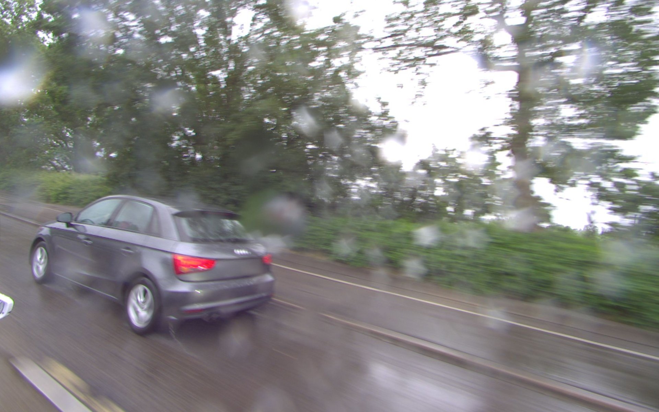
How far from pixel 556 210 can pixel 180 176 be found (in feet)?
46.4

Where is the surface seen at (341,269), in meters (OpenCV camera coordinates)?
(0.28, 1.35, 8.77)

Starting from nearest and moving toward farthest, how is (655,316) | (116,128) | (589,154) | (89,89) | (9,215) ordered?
(655,316) < (589,154) < (89,89) < (9,215) < (116,128)

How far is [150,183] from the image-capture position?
14.0 m

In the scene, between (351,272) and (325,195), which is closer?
(351,272)

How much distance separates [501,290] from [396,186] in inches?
213

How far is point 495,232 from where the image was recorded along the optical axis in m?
7.96

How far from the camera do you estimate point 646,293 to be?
628 cm

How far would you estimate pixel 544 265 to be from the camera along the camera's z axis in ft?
23.1

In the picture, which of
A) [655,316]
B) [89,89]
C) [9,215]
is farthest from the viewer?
[9,215]

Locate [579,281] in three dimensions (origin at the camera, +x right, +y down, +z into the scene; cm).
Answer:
(493, 127, 673)

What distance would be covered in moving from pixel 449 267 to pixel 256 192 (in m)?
6.81

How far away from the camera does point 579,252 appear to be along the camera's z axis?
7023 mm

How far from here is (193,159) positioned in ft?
43.4

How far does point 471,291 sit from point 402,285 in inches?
60.7

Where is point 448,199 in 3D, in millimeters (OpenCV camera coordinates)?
(4605, -578, 13321)

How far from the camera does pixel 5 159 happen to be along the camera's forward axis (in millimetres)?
25427

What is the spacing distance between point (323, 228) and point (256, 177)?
3.55 m

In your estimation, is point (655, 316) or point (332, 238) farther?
point (332, 238)

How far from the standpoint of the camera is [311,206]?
14.8m

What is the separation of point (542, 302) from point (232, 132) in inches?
393

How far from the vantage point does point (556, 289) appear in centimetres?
703

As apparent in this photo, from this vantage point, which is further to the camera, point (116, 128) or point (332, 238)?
point (116, 128)
